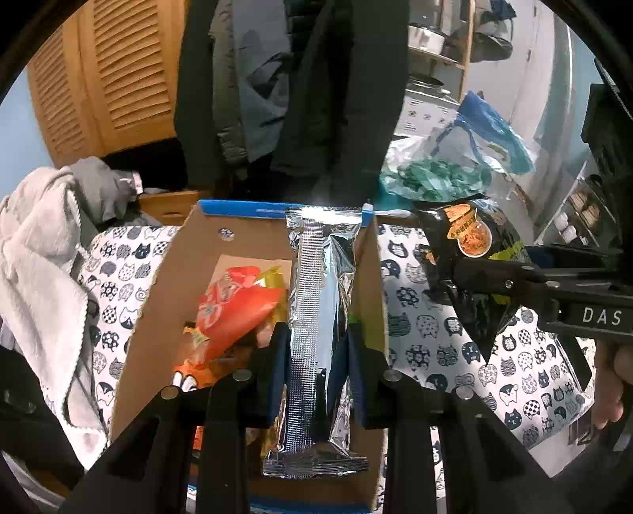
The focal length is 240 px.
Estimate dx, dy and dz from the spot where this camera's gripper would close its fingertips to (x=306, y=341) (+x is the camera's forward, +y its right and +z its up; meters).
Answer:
(-0.025, -0.003, 0.001)

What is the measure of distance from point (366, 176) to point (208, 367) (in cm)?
42.5

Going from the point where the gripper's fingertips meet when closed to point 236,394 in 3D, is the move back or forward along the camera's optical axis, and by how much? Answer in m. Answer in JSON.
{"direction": "back", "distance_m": 0.062}

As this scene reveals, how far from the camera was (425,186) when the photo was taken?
1.462 feet

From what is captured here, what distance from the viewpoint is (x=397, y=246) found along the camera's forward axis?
1.247 ft

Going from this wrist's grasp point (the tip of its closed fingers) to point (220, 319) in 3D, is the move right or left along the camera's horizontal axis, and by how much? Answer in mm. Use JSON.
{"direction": "left", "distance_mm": 84}

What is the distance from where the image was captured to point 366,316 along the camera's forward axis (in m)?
0.262

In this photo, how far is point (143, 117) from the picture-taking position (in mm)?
461

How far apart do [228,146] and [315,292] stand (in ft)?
1.710

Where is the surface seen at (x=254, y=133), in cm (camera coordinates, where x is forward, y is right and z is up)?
(48.4, -13.7, 30.4)

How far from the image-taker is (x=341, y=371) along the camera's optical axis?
10.3 cm

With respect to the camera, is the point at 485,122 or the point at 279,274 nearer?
the point at 279,274

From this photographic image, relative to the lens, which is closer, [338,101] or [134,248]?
[134,248]

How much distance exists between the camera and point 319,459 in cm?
7.9

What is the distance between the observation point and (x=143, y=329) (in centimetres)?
18.6

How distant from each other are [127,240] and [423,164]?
2.130 ft

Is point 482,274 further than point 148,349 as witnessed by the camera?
No

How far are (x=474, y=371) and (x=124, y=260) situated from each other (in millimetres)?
618

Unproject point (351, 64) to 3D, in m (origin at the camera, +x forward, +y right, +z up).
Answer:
(0.326, 0.067, 0.370)

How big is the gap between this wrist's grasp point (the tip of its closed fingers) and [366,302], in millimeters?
151

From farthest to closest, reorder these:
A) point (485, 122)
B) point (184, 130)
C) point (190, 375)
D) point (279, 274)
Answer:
point (184, 130), point (485, 122), point (279, 274), point (190, 375)

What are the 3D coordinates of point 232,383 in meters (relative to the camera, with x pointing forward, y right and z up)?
(0.074, -0.029, -0.041)

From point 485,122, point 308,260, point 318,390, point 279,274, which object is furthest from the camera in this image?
point 485,122

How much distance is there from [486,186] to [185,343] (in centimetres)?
66.4

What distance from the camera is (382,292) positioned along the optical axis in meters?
0.212

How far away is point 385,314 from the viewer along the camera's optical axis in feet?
0.661

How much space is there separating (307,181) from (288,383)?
0.630 metres
